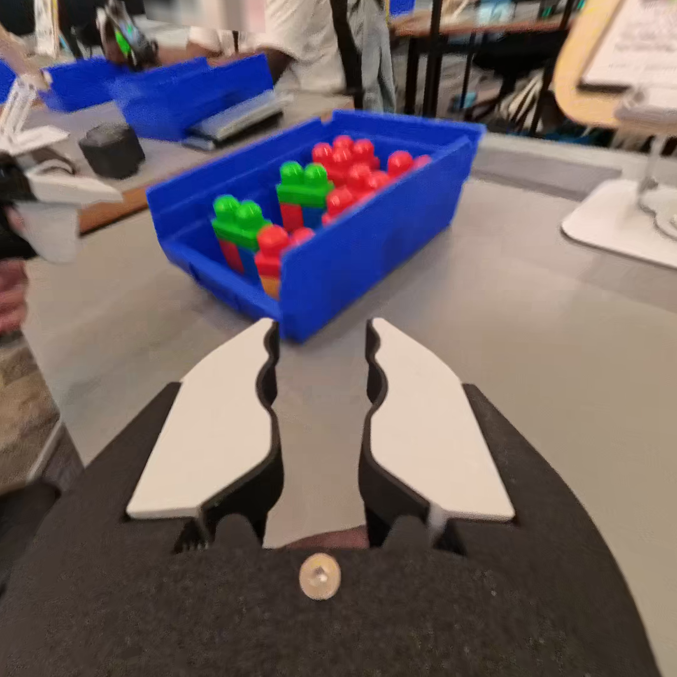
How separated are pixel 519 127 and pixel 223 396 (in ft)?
7.507

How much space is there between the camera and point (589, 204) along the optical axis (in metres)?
0.419

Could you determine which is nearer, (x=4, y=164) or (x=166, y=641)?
(x=166, y=641)

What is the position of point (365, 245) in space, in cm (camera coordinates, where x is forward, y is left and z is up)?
(29.2, -2.2, 8.1)

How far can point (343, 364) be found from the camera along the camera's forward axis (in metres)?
0.283

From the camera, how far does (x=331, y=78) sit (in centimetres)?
116.0

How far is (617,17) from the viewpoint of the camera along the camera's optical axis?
11.12 inches

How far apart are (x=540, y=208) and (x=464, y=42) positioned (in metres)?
2.459

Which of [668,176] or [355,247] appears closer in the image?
[355,247]

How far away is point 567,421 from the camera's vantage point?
234mm

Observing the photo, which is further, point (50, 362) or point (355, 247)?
point (50, 362)

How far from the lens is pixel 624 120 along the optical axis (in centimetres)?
28.6

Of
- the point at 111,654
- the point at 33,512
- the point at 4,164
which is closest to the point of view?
the point at 111,654

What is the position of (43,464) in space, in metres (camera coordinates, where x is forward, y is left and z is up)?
(0.486, 0.456, -0.195)

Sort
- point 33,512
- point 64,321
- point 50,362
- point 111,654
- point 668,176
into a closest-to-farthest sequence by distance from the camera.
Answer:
point 111,654, point 33,512, point 50,362, point 64,321, point 668,176

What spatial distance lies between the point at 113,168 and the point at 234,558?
0.700 m

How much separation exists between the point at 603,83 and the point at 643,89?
0.109ft

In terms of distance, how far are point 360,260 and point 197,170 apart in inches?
8.16

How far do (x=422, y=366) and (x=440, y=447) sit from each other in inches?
1.19

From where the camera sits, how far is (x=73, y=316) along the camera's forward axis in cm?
35.9

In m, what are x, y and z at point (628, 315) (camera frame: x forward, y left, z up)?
(0.296, -0.247, 0.019)

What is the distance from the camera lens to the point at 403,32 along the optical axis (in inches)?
84.12

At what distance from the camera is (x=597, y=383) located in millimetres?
253
